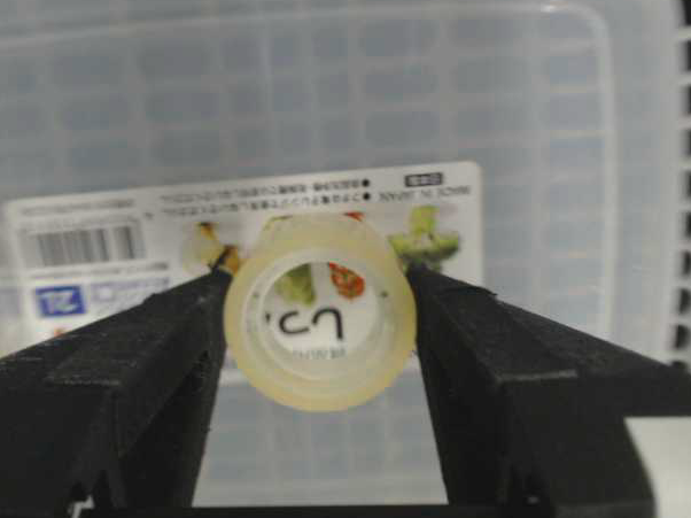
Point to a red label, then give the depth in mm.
Red label not found
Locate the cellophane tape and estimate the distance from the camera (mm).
320,326, 182 millimetres
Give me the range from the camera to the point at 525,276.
180 millimetres
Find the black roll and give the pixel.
Not in frame
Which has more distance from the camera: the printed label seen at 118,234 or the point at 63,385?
The printed label seen at 118,234
